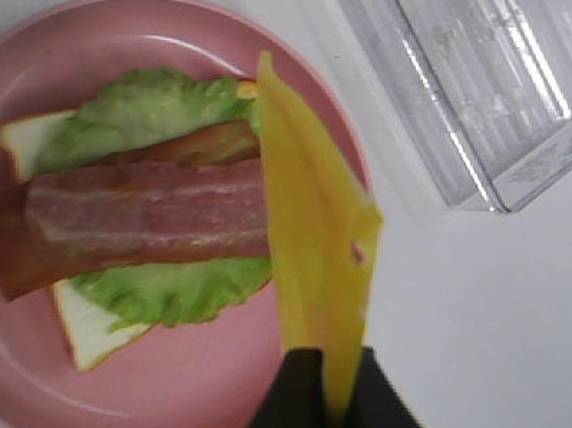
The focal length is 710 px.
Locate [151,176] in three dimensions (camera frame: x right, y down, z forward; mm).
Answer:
(-58, -16, 312)

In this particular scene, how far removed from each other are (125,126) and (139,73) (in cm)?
2.6

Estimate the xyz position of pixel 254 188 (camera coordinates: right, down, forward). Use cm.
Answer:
(-1.4, -1.2, 32.4)

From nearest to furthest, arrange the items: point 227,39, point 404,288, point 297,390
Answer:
point 297,390 → point 227,39 → point 404,288

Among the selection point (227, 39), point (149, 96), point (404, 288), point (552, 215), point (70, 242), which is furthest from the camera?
point (552, 215)

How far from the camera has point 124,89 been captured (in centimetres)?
31.7

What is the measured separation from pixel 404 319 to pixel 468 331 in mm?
45

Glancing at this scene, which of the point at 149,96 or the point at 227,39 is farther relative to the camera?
the point at 227,39

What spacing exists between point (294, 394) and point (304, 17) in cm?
31.9

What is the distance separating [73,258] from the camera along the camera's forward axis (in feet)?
0.965

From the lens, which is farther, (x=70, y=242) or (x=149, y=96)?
(x=149, y=96)

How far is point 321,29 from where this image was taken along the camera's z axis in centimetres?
39.2

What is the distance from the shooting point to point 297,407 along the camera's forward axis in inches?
3.74

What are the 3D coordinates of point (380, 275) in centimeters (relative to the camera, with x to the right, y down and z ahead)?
(5.3, 3.5, 39.5)

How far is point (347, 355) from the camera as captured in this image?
4.41 inches

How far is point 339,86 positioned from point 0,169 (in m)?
0.179

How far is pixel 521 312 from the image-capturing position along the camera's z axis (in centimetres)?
43.1

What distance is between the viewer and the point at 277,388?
0.330ft

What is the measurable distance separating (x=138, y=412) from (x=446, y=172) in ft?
0.710

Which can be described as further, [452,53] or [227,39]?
[452,53]

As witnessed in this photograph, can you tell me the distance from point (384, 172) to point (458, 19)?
0.364 ft

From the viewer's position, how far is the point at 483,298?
0.421 meters

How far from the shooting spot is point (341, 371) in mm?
104
